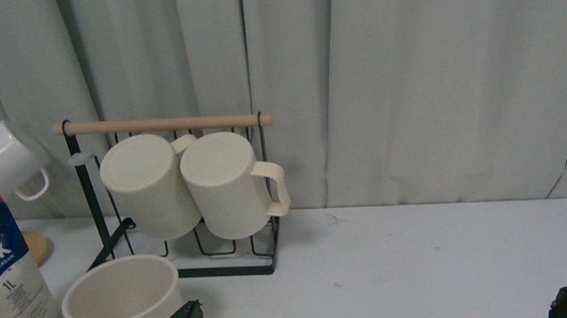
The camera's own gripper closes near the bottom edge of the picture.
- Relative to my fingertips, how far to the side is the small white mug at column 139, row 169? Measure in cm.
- Left: 19.4cm.
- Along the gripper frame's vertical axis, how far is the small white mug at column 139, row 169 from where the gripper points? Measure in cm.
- Down: 11.0cm.
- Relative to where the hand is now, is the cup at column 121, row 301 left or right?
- Left.
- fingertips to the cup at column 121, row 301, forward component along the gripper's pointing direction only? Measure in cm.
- 23.7cm.
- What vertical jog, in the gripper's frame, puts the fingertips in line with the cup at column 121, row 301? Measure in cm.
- Down: 21.8cm.
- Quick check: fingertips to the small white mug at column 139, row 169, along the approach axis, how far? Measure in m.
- 0.309m.
